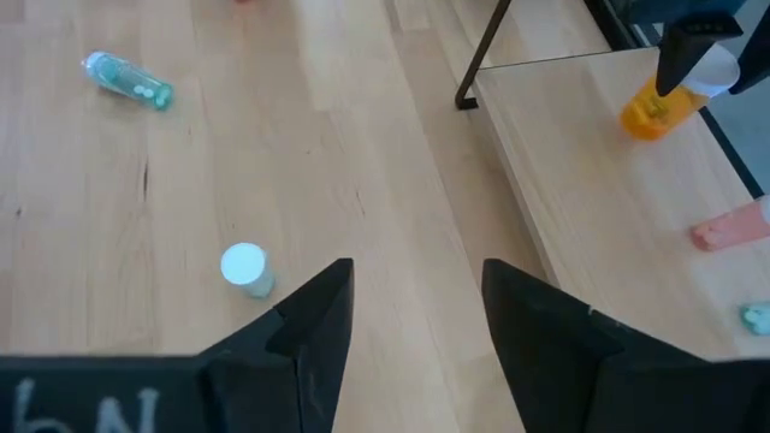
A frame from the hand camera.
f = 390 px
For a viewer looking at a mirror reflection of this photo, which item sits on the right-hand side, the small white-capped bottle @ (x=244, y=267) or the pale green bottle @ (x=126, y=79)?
the pale green bottle
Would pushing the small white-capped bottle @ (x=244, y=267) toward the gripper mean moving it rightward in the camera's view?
yes
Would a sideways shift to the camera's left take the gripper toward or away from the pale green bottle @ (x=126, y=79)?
toward
